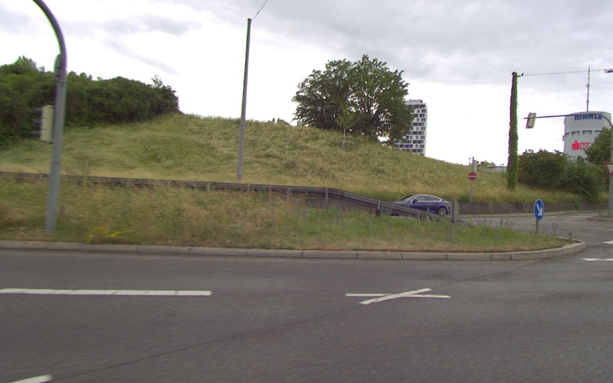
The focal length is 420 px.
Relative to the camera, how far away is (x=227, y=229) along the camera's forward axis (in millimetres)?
10455

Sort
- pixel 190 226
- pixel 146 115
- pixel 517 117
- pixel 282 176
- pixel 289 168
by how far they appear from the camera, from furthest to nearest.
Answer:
1. pixel 146 115
2. pixel 517 117
3. pixel 289 168
4. pixel 282 176
5. pixel 190 226

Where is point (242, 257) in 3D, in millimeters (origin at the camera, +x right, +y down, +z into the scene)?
(-1352, 1342, 8940)

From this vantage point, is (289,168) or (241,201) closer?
(241,201)

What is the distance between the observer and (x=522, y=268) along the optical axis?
8239 millimetres

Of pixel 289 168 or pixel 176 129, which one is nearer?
pixel 289 168

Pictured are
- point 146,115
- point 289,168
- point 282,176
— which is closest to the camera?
point 282,176

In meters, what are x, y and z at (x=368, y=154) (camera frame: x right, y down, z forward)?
(5.51, -3.20, 37.13)

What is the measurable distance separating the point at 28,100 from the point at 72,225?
2890 cm

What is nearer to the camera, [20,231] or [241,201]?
[20,231]

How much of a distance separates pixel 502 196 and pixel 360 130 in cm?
2370

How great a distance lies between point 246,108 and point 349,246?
1890 cm

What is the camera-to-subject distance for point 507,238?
1066 cm

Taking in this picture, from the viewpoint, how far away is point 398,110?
4368 centimetres

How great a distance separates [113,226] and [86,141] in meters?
24.9

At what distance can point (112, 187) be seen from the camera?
1292cm

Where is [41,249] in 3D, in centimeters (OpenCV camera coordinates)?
(-573, 120, 918)

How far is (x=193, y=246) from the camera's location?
935 centimetres

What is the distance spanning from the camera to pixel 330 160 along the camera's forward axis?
34283mm

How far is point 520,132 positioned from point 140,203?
3398 centimetres

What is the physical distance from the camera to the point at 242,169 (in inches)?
1045

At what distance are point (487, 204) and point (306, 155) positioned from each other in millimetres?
14411

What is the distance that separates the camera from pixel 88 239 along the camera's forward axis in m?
9.39
